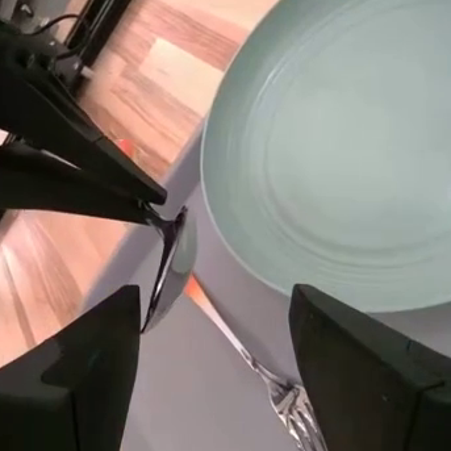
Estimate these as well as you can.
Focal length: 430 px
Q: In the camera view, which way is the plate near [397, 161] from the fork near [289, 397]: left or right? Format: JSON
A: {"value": "right"}
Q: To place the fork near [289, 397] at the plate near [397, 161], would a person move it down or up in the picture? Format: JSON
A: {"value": "up"}
